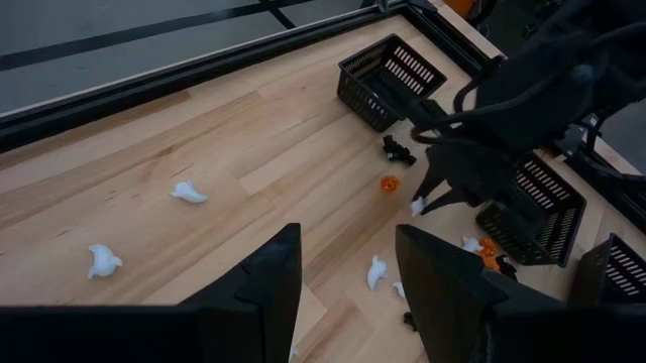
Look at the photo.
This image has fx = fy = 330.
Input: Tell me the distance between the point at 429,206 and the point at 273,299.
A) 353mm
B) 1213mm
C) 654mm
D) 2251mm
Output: A
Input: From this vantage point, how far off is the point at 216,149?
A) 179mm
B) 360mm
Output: B
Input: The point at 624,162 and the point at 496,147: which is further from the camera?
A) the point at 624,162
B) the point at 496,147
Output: A
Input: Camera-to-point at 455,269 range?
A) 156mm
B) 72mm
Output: B
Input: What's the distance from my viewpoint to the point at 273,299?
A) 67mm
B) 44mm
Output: A
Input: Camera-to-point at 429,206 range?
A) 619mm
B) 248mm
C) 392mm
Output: C
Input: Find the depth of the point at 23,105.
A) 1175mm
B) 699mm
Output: A
